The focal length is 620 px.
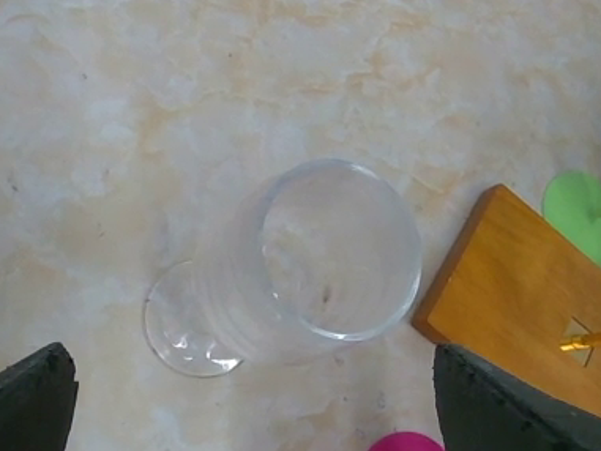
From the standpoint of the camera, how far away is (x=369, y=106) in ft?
1.430

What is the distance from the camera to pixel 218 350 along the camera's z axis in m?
0.346

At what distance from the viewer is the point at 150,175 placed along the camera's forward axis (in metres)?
0.360

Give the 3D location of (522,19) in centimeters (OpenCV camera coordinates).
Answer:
(17.5, -16.2, 51.9)

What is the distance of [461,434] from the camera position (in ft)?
0.421

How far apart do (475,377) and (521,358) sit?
0.307m

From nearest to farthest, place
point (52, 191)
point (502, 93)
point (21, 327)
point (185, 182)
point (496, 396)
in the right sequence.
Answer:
point (496, 396) < point (21, 327) < point (52, 191) < point (185, 182) < point (502, 93)

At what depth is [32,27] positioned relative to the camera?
35.7cm

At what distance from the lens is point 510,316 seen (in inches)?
16.13

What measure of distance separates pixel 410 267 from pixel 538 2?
411 millimetres

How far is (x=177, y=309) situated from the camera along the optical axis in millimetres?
344

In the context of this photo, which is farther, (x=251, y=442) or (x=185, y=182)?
(x=185, y=182)

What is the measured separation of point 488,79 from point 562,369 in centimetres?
21.9

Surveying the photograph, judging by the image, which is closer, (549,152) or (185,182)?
(185,182)

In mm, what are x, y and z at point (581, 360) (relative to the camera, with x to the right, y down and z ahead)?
(189, 92, 423)

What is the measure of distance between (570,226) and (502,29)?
162 mm

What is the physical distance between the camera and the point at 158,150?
36.7cm
